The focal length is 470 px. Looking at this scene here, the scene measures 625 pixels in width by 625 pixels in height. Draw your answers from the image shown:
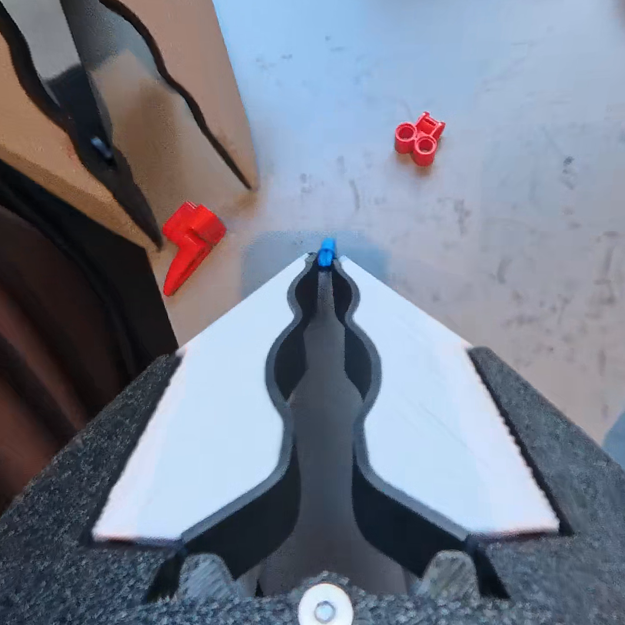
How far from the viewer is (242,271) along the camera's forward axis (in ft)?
0.54

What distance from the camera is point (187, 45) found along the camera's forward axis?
0.13 metres

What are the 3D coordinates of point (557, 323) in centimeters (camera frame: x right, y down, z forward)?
(7.8, 0.3, 14.6)

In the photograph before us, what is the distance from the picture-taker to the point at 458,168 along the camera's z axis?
6.32 inches

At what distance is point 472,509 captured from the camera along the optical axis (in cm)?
6.6

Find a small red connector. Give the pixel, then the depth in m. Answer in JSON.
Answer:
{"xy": [419, 138], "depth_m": 0.156}

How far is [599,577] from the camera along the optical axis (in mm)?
58

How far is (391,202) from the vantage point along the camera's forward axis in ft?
0.53

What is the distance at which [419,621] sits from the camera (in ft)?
0.17

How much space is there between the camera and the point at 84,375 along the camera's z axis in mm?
217

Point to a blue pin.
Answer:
[325, 253]

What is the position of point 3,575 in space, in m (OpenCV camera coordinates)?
(-0.038, 0.032, 0.060)
